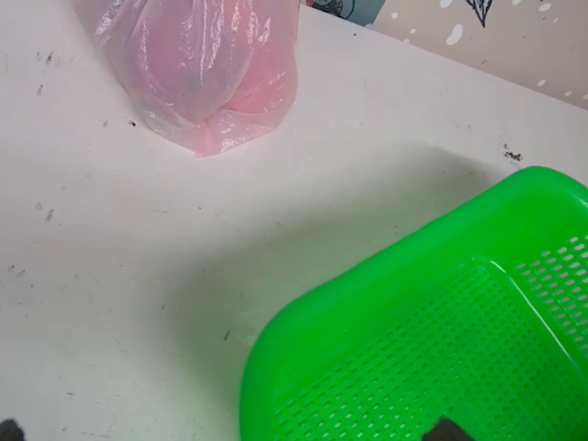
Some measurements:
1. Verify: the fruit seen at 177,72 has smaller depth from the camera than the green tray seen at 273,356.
No.
